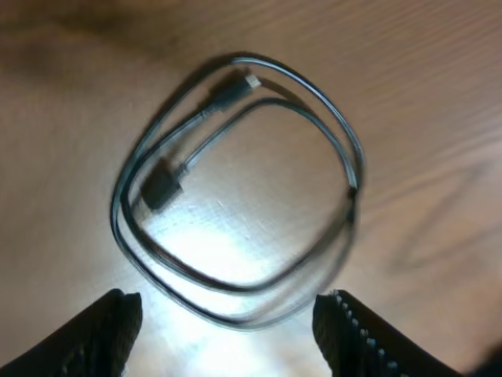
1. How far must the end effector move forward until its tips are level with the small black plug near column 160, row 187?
10.9 centimetres
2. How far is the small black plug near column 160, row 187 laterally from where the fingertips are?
Left: 4.0 centimetres
